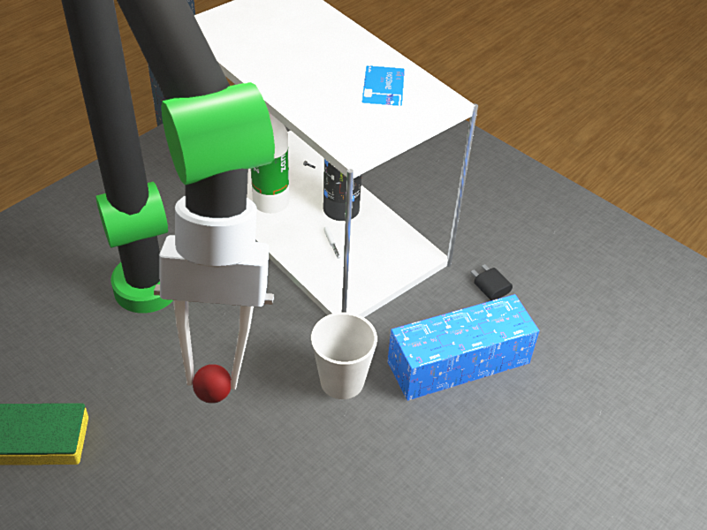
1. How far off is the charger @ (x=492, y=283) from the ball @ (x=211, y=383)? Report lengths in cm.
58 cm
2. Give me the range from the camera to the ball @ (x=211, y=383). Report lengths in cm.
90 cm
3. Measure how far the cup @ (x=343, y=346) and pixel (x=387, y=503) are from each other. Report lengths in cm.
23 cm
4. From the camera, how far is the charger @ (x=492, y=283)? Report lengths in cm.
136 cm
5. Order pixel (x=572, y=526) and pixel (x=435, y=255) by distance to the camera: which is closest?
pixel (x=572, y=526)
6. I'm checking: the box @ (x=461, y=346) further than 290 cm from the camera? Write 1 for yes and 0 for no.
0
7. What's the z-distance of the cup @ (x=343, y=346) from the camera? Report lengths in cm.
125 cm
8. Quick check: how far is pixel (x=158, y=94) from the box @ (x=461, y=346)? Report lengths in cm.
174 cm
